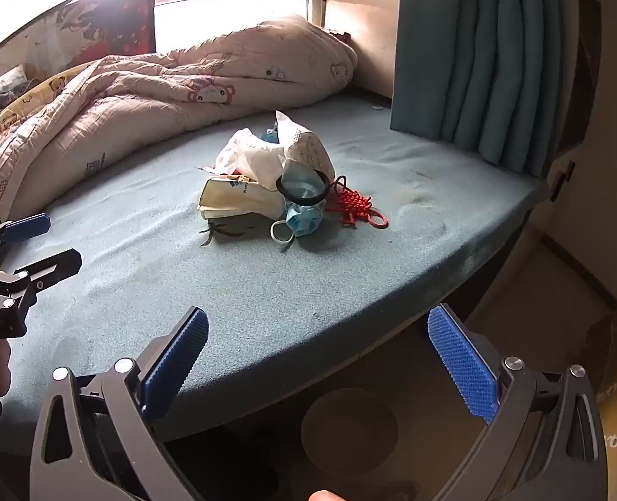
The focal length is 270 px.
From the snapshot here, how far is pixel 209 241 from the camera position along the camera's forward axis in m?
0.25

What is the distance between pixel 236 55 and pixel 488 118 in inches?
22.40

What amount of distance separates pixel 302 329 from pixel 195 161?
1.133 feet

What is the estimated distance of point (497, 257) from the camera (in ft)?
1.96

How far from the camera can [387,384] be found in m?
0.85

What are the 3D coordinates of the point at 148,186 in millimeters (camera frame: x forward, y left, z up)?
(338, 239, 92)

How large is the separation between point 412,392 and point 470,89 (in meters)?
0.95

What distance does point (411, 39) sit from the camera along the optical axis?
1.185 ft

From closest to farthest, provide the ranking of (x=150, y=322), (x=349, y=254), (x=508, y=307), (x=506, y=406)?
(x=506, y=406) → (x=150, y=322) → (x=349, y=254) → (x=508, y=307)

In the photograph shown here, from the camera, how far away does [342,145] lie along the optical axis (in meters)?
0.43

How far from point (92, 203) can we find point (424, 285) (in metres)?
0.47

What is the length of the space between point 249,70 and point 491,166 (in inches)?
21.84

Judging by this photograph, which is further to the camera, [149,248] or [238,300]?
[149,248]

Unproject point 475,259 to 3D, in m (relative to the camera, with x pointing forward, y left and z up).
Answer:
(0.253, -0.183, -0.012)

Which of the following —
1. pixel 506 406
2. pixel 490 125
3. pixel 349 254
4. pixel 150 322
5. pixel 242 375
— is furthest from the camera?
pixel 490 125

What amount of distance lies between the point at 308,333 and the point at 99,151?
0.49 metres

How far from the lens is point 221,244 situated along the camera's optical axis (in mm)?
249

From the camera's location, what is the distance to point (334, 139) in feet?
1.49

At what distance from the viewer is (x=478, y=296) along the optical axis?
0.71 meters

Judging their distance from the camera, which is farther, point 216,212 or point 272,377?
point 216,212

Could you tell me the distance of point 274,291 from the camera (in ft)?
0.69

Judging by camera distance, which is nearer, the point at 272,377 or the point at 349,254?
the point at 272,377

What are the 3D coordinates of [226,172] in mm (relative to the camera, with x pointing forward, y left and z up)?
(246, 82, 76)
